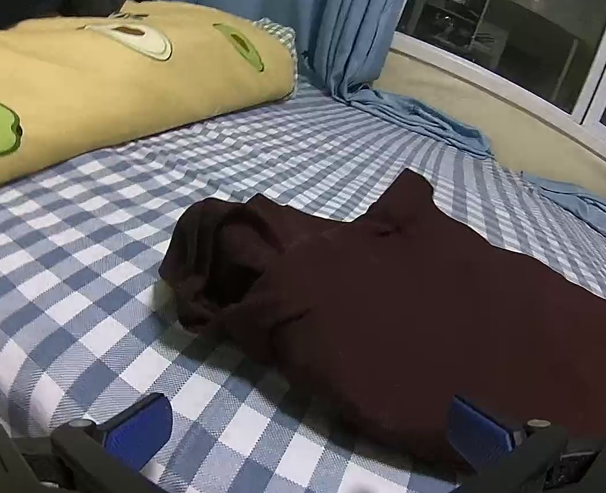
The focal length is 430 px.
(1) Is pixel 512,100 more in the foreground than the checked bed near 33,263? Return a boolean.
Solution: False
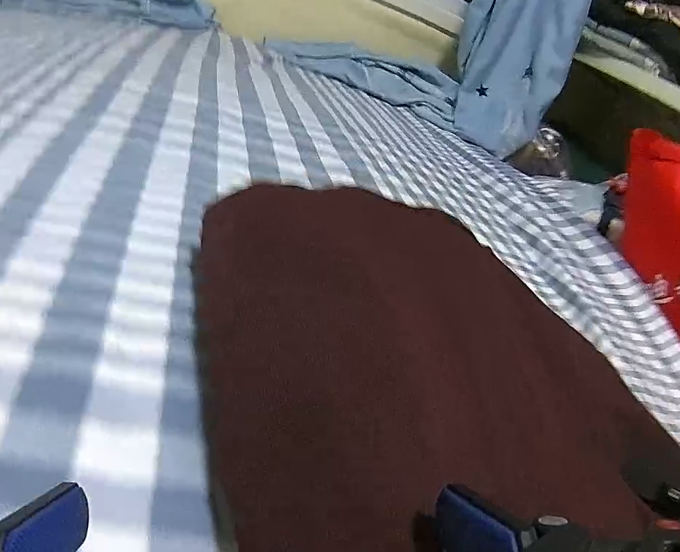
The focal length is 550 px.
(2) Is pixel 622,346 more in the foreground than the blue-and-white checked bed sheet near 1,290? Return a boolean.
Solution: False
